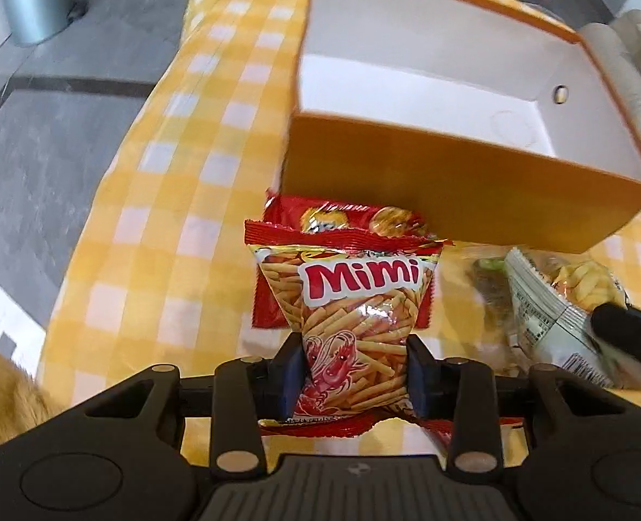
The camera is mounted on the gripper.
The 3D distance between the surface at (262, 48) and the surface at (246, 25) comes to 2.0 in.
In the real scene, the surface at (476, 25) and the surface at (211, 124) are separated by 11.1 in, point to point.
Between the surface at (93, 156) and the surface at (535, 375), the distance is 36.8 in.
From where the picture was taken, the surface at (246, 25) is about 16.1 in away.
The surface at (211, 124) sits 13.2 in from the camera.
Measured from the camera, the surface at (382, 319) is 5.4 in away.
The distance from the camera to the surface at (535, 375) is 3.5 in.
The distance from the camera to the surface at (262, 48) is 15.5 in.
